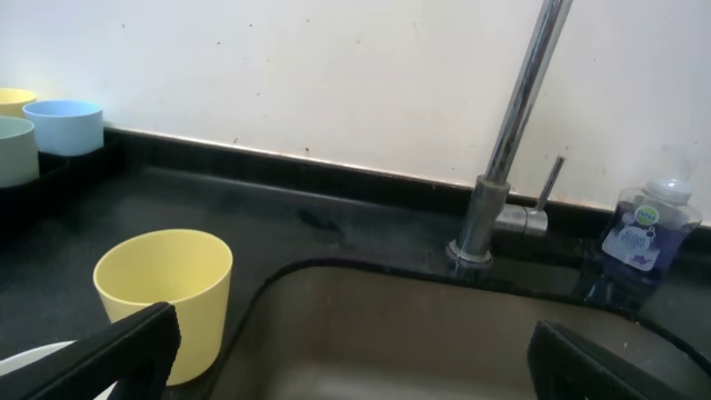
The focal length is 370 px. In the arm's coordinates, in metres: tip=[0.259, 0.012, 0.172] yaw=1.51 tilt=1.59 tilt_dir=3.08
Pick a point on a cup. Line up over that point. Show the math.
Cup: pixel (169, 266)
Going straight down, the gripper lands: below the picture
Error right in the picture ≈ -0.127 m
Error up in the picture ≈ 0.140 m
Picture right, in the arm's axes = (cos(yaw), sin(yaw)) = (cos(1.51), sin(1.51)) = (0.061, 0.998)
Picture up, in the arm's axes = (-sin(yaw), cos(yaw)) = (-0.998, 0.061)
Move = error right · picture right + error up · picture up = -0.127 · (0.061, 0.998) + 0.140 · (-0.998, 0.061) = (-0.147, -0.118) m
Goal = tip + move = (0.259, 0.012) + (-0.147, -0.118) = (0.112, -0.106) m
Length of the move = √((-0.147)² + (-0.118)²) = 0.189 m
Lined up before moving (within 0.02 m)? 0.189 ≥ 0.02, so no
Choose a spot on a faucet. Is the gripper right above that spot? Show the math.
Faucet: pixel (492, 215)
Going straight down, the gripper lands: below the picture
Error right in the picture ≈ 0.157 m
Error up in the picture ≈ 0.277 m
Picture right, in the arm's axes = (cos(yaw), sin(yaw)) = (cos(1.51), sin(1.51)) = (0.061, 0.998)
Picture up, in the arm's axes = (-sin(yaw), cos(yaw)) = (-0.998, 0.061)
Move = error right · picture right + error up · picture up = 0.157 · (0.061, 0.998) + 0.277 · (-0.998, 0.061) = (-0.267, 0.174) m
Goal = tip + move = (0.259, 0.012) + (-0.267, 0.174) = (-0.008, 0.186) m
Length of the move = √((-0.267)² + 0.174²) = 0.319 m
Lined up (within 0.02 m)? 0.319 ≥ 0.02, so no
